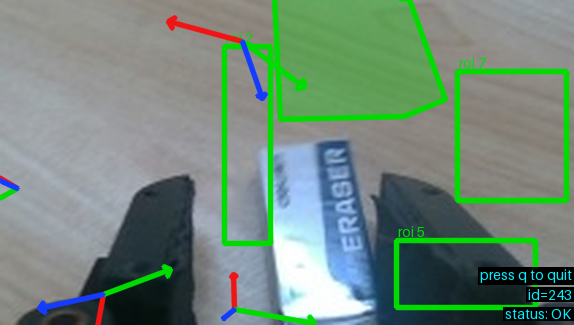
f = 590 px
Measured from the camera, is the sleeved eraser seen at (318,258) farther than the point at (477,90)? No.
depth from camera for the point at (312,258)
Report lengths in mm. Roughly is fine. 94 millimetres.
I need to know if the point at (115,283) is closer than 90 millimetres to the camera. Yes.
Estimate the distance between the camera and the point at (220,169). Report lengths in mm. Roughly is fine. 121 millimetres.
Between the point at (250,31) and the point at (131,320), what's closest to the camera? The point at (131,320).
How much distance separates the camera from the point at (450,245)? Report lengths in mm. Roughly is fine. 75 millimetres.
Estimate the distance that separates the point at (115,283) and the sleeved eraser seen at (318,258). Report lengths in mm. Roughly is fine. 35 millimetres.
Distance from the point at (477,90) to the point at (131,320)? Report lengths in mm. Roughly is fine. 92 millimetres.
